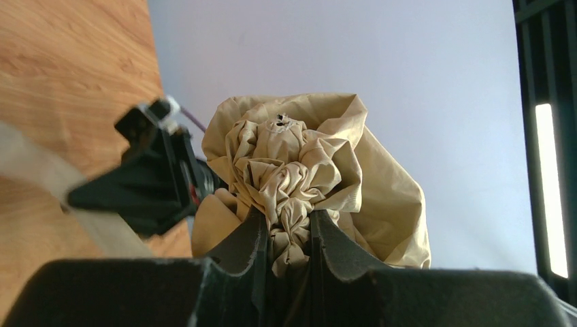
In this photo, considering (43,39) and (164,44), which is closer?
(43,39)

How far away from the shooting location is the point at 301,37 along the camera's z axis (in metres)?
0.747

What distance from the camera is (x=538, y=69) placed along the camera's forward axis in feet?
4.172

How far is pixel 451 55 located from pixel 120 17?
75.2cm

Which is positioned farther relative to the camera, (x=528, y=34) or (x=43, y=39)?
(x=528, y=34)

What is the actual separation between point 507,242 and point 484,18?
1.926 feet

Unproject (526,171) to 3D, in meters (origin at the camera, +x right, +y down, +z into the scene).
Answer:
(0.614, 0.013, 0.767)

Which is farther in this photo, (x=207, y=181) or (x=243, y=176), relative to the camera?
(x=207, y=181)

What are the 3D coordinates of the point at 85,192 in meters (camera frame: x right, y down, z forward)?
(-0.149, 0.018, 0.208)

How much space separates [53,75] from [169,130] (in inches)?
6.24

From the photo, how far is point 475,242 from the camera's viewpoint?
2.527 ft

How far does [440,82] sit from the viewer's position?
0.751 m

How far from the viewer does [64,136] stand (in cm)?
34.4

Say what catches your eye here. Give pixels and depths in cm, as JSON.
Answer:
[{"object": "canopy", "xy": [300, 157], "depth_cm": 11.6}]

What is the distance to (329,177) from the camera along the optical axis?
0.378ft

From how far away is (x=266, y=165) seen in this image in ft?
0.370

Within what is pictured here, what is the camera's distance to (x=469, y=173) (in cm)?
76.3

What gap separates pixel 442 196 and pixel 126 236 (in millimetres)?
746
